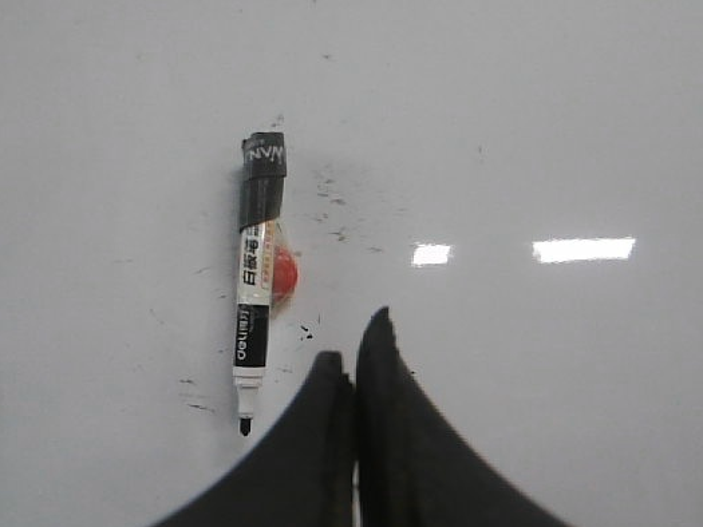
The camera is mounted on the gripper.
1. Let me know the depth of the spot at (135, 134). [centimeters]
The camera is 33.0 cm from the spot at (135, 134).
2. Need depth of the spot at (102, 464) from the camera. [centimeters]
It's roughly 32.3 cm from the lens.
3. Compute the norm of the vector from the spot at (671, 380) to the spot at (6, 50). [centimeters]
Around 36.2 cm, point to point.
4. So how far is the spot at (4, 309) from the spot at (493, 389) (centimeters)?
My estimate is 24.1 cm.
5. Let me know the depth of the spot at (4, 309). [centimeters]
Approximately 32.8 cm.
